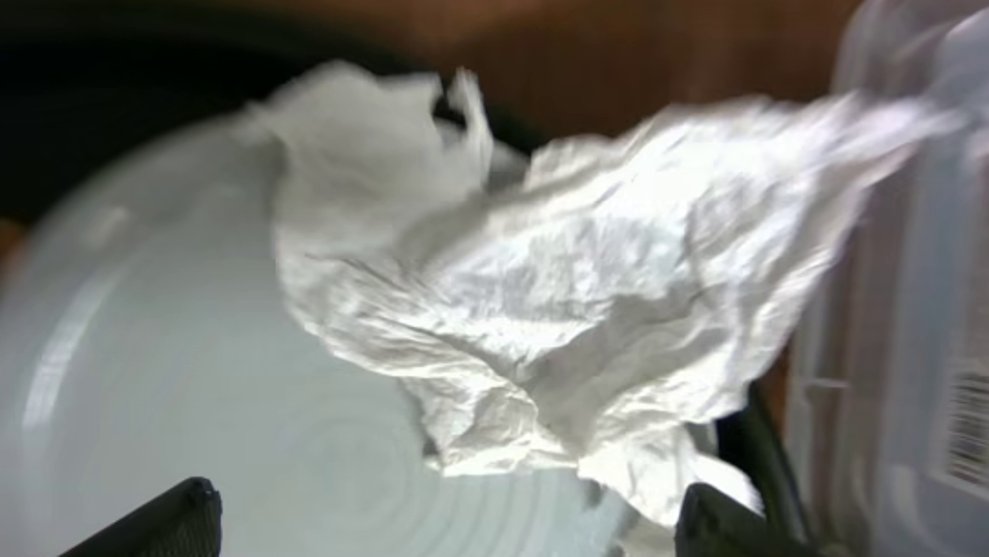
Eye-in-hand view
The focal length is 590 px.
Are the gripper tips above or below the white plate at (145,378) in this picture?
below

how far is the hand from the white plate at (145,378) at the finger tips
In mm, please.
107

